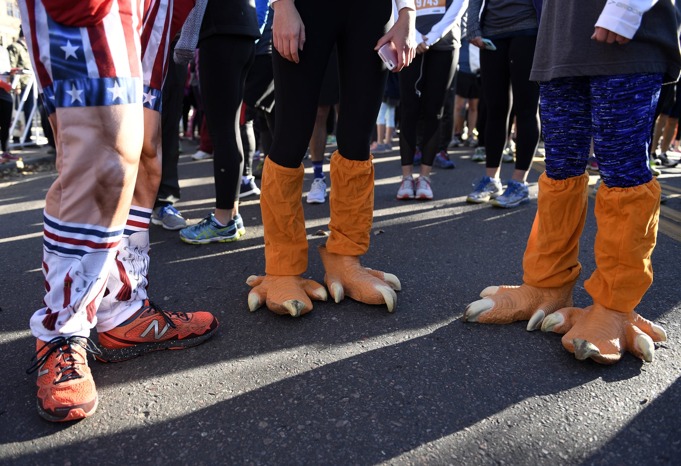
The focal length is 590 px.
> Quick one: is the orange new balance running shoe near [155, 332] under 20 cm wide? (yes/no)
yes
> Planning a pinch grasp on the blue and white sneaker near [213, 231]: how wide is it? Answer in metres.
0.105 m
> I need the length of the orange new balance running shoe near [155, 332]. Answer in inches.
11.1 in
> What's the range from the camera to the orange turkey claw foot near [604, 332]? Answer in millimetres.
1351 mm
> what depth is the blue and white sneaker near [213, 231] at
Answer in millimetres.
2211 mm
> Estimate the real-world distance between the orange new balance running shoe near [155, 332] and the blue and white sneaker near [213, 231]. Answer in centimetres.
85.8 cm
